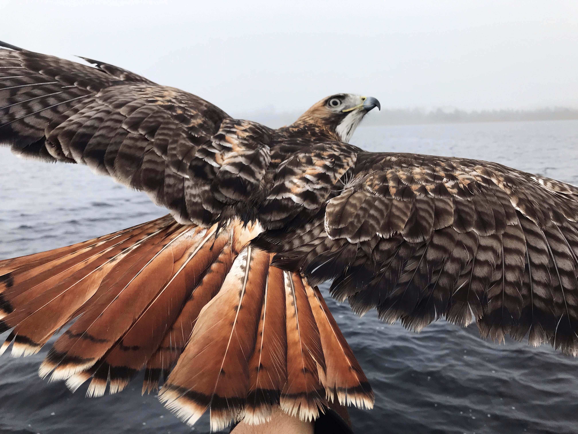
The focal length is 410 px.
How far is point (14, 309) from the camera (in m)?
0.409
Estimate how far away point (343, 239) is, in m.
0.410
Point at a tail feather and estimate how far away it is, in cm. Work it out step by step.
Location: (161, 308)
Endpoints: (110, 392), (215, 226)
Span in the image = sqrt((215 - 110)^2 + (392 - 226)^2) = 196 px
Physical span: about 19.0 cm
Distance from the camera = focal length * physical span / span in the image = 410 * 19.0 / 196 = 39.7 cm
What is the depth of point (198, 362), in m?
0.367
